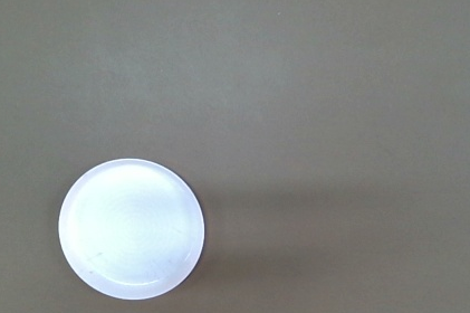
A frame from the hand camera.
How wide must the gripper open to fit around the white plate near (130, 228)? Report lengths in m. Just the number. 0.186
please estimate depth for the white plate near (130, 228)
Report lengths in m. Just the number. 0.564
